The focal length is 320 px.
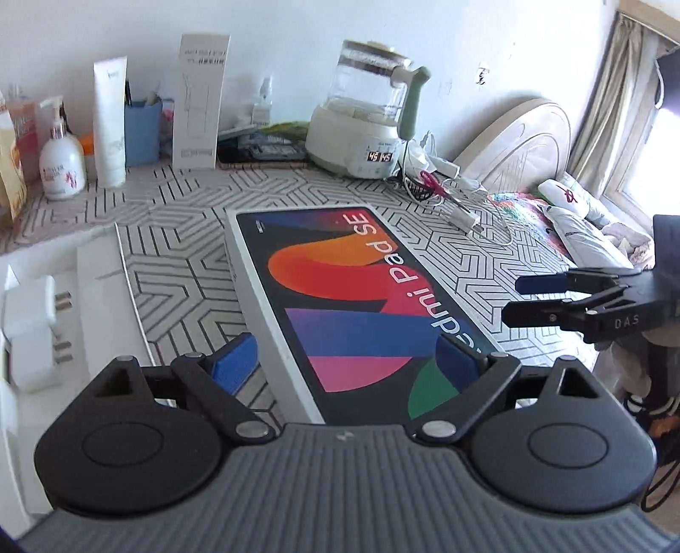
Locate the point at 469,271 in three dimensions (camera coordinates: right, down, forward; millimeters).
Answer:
(169, 12, 405)

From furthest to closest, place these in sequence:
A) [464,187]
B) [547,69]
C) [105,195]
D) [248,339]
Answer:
[547,69] → [464,187] → [105,195] → [248,339]

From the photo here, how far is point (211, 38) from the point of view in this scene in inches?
12.81

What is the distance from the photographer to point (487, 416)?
66mm

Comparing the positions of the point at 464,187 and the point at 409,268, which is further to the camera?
the point at 464,187

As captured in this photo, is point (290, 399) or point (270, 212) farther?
point (270, 212)

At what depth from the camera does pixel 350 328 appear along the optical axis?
22.5cm

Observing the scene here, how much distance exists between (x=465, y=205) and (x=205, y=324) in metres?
0.518

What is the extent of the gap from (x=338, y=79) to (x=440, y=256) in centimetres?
34.2

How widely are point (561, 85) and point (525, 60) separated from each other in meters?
0.584

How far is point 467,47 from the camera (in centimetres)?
74.4

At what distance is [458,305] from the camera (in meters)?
0.275

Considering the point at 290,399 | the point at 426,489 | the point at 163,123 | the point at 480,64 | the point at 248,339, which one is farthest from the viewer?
the point at 480,64

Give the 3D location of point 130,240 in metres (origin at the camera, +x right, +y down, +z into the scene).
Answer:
(-0.236, -0.025, 0.292)

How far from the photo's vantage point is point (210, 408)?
0.064 m

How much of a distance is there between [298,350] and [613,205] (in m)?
2.836

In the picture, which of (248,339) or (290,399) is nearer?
(248,339)

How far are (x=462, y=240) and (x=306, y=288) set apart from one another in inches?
12.32

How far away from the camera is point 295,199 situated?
43.8cm

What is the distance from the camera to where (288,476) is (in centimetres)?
4.5

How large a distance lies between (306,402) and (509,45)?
4.136 feet

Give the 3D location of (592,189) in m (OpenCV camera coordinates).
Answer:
(1.993, -0.583, 1.916)

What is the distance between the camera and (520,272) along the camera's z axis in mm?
442
